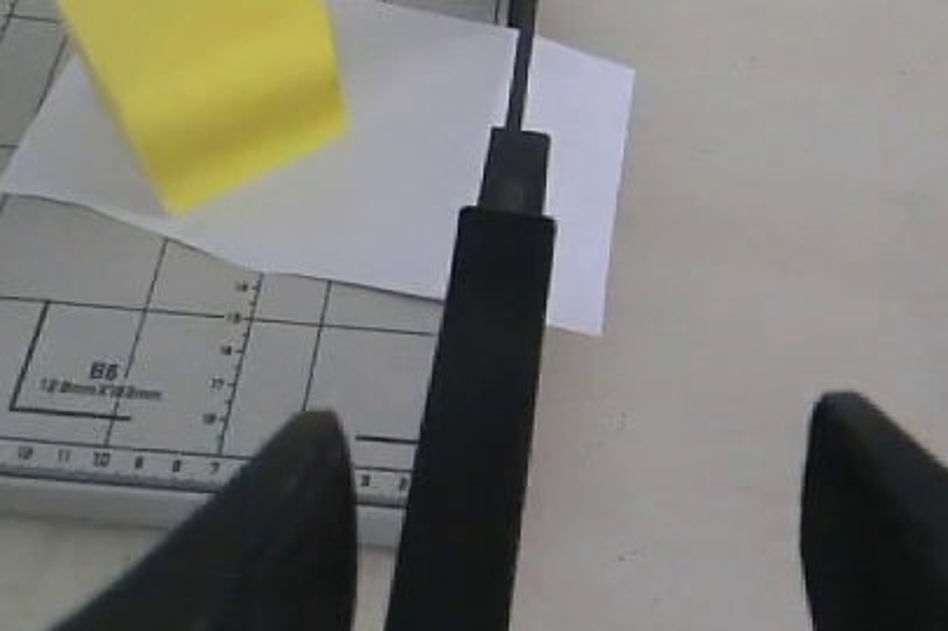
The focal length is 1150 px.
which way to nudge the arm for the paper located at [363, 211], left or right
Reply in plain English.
Relative to the end effector, the paper located at [363, 211] falls on the left.
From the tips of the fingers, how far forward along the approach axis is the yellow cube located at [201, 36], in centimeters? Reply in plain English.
Looking down the gripper's axis, the fingertips are behind the yellow cube located at [201, 36] by 20.6 centimeters.
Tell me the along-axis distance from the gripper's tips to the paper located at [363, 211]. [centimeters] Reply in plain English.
The axial distance from the jaws to the paper located at [363, 211] is 22.6 centimeters.
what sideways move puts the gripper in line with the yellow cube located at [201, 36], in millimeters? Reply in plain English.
The arm's lateral step to align the jaws with the yellow cube located at [201, 36] is 100 millimeters to the left.
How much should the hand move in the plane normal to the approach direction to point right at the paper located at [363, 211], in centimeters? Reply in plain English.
In the gripper frame, pointing the fingers straight at the paper located at [363, 211] calls for a shift of 6.4 centimeters to the left and 6.0 centimeters down.
